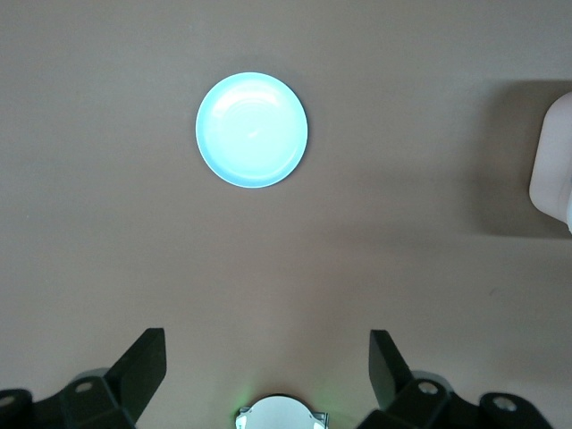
1. How far back from the spot at x=520, y=141 is the spot at x=40, y=279 along the optical axis, in millimeters?
about 126 mm
2. How far back from the spot at x=448, y=57 is the spot at x=216, y=251 along the optical axis, in millimeters?
about 111 mm
3. How far back from the spot at x=428, y=194 is the spot at x=294, y=353 along the optical axis, in millimeters?
about 101 mm
